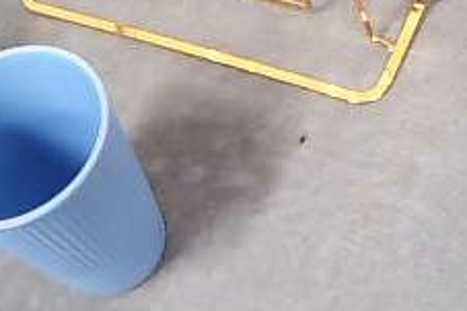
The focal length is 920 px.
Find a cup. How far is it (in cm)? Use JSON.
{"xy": [25, 163], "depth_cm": 41.9}
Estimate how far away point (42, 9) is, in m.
0.528
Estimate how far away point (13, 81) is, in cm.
38.8
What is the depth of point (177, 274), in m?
0.437
